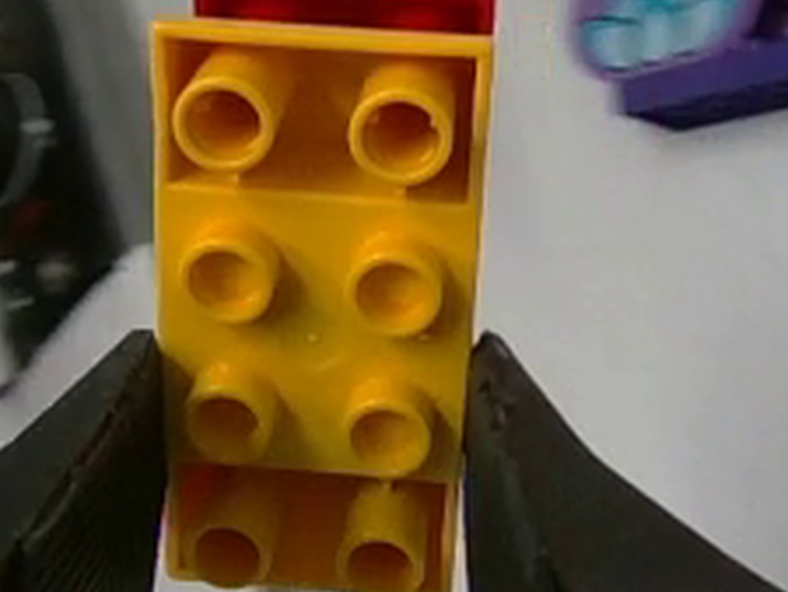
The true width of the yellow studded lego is 1.2 inches.
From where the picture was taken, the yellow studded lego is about 5.1 inches away.
